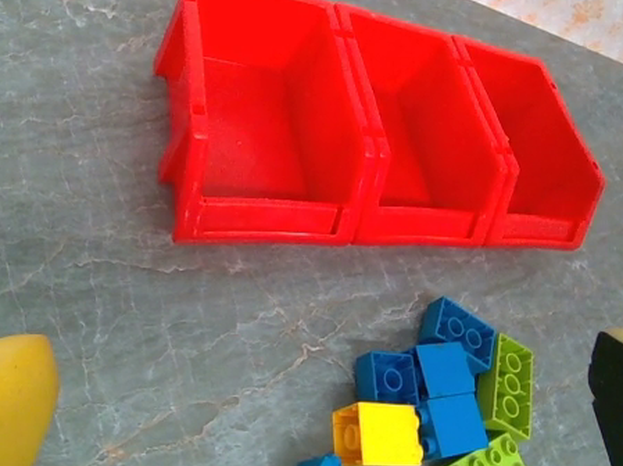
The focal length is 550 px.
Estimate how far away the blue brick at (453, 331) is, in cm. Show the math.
True span ~ 5.4 cm
Edge pixels: (424, 315), (492, 353)
Apparent span = sqrt((492 - 424)**2 + (353 - 315)**2) = 78 px
Distance = focal length * true span / apparent span = 550 * 5.4 / 78 = 38.1 cm
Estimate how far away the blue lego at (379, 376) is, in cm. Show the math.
True span ~ 3.8 cm
Edge pixels: (356, 375), (417, 379)
Apparent span = sqrt((417 - 356)**2 + (379 - 375)**2) = 61 px
Distance = focal length * true span / apparent span = 550 * 3.8 / 61 = 34.3 cm
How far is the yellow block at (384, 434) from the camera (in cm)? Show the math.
True span ~ 4.8 cm
Edge pixels: (334, 436), (417, 434)
Apparent span = sqrt((417 - 334)**2 + (436 - 434)**2) = 83 px
Distance = focal length * true span / apparent span = 550 * 4.8 / 83 = 31.8 cm
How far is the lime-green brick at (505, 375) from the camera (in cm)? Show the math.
True span ~ 6.5 cm
Edge pixels: (505, 336), (505, 432)
Apparent span = 432 - 336 = 96 px
Distance = focal length * true span / apparent span = 550 * 6.5 / 96 = 37.2 cm
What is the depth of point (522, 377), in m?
0.387
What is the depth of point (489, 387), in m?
0.369
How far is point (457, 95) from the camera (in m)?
0.451
